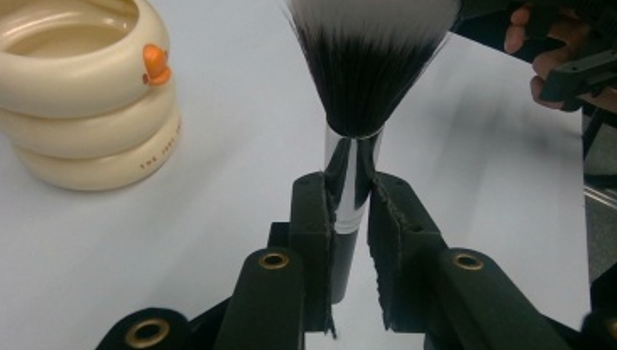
Give the depth of the makeup brush near (355, 147) relative to the camera.
86 mm.

The point at (449, 293) is how far from the camera?
63 mm.

What's the depth to the point at (177, 7)?
388 mm.

the point at (471, 101) or the point at (37, 174) nearer to camera
The point at (37, 174).

